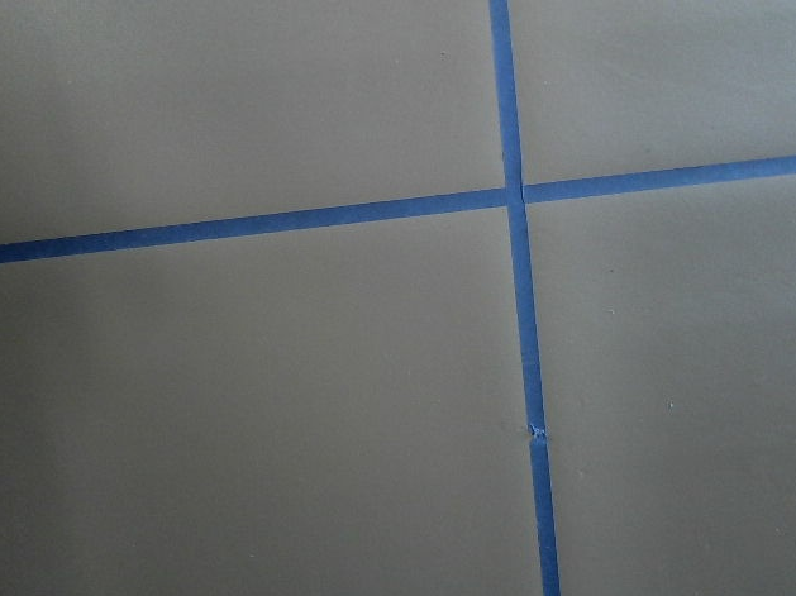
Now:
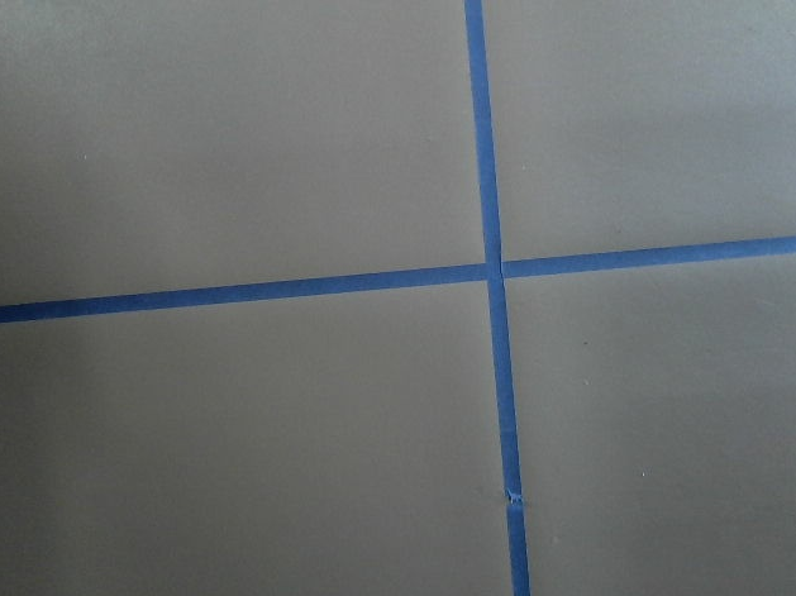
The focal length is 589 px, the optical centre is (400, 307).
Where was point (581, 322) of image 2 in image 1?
[607, 248]
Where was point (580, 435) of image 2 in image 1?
[606, 367]
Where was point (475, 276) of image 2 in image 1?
[494, 202]
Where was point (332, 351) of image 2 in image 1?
[344, 285]
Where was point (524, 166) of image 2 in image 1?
[546, 80]
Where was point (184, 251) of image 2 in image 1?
[181, 182]
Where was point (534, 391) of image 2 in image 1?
[558, 322]
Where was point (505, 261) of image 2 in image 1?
[526, 185]
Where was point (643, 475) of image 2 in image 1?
[671, 406]
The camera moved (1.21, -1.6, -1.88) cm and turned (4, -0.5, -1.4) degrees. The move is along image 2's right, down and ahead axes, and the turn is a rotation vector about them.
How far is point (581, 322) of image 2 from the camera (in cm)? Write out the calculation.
Same point in image 1: (607, 248)
Lens distortion: small
With the camera's turn undone = (607, 248) rotated by (-4, 0.5, 1.4) degrees = (613, 294)
Disparity in x = 613 - 581 = 32 px
Pixels from centre = 613 - 400 = 213 px
Depth = (focal length × move right - pixels from centre × move ahead) / disparity = (589 × 1.21 - 213 × (-1.88)) / 32 = (712.69 - (-400.44)) / 32 = 1113.13 / 32 = 34.8 cm
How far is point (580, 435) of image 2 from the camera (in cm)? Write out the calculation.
Same point in image 1: (606, 367)
Lens distortion: small
With the camera's turn undone = (606, 367) rotated by (-4, 0.5, 1.4) degrees = (612, 414)
Disparity in x = 612 - 580 = 32 px
Pixels from centre = 612 - 400 = 212 px
Depth = (focal length × move right - pixels from centre × move ahead) / disparity = (589 × 1.21 - 212 × (-1.88)) / 32 = (712.69 - (-398.56)) / 32 = 1111.25 / 32 = 34.7 cm
